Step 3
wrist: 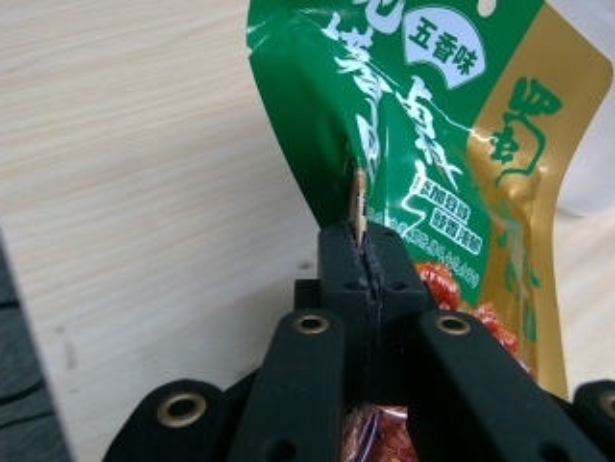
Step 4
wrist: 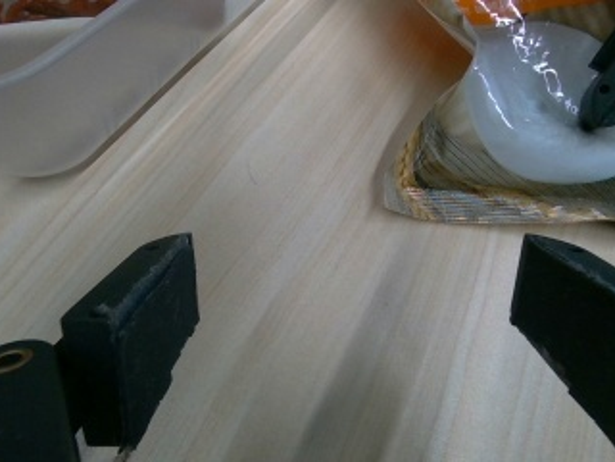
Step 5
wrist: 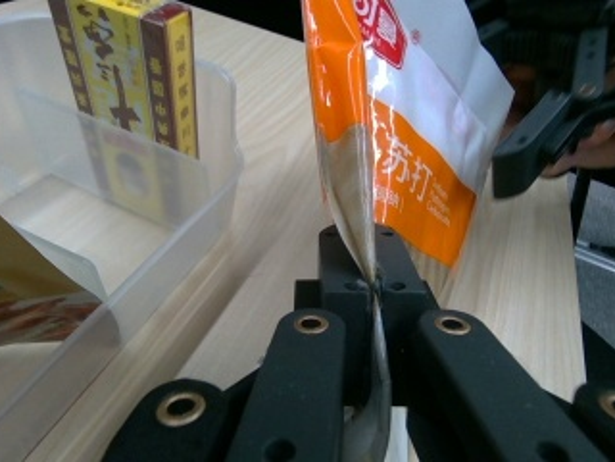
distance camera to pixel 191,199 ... 23 cm.
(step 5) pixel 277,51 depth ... 46 cm.
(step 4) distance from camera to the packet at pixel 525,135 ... 14 cm.
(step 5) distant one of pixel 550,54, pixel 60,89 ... Pixel 60,89.
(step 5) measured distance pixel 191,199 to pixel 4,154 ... 12 cm.
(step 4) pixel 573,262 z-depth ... 8 cm.
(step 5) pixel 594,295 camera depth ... 104 cm.
